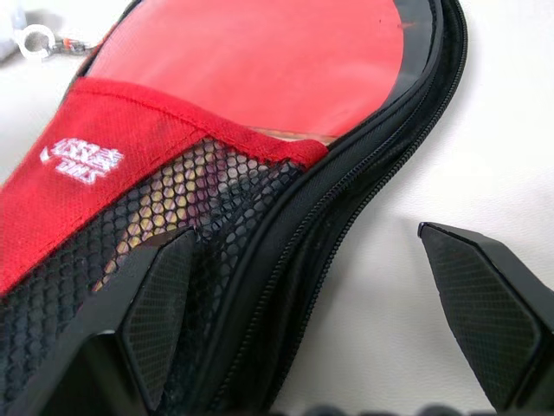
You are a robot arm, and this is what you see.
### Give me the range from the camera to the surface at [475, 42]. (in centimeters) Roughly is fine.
Approx. 14 centimeters.

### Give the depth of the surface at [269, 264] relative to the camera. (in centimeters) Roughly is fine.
Approx. 9 centimeters.

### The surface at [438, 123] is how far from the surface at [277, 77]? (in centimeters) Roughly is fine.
Approx. 6 centimeters.

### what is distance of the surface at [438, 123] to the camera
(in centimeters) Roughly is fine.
Approx. 12 centimeters.

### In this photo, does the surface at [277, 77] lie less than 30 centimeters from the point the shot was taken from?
Yes.

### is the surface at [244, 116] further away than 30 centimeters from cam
No.

